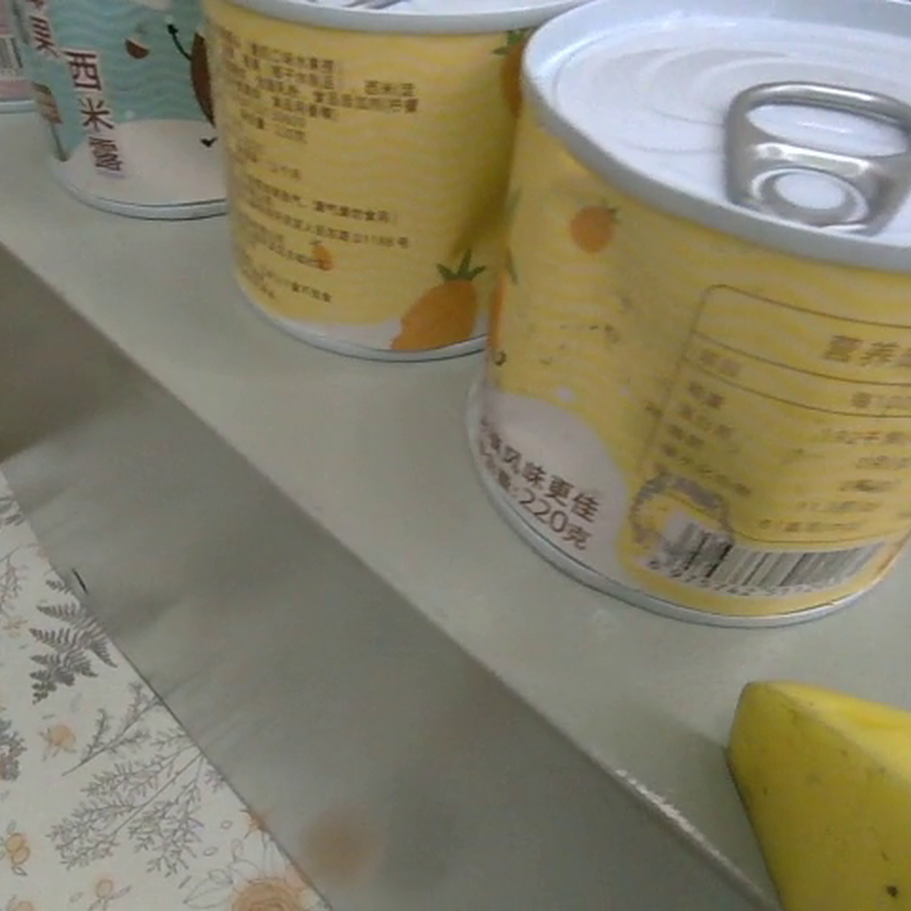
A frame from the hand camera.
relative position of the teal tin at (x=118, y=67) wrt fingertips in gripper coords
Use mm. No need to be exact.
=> 50 millimeters left, 78 millimeters up, 106 millimeters forward
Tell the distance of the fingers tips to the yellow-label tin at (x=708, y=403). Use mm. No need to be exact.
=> 58 millimeters
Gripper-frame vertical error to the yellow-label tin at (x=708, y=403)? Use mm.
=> 40 millimeters up
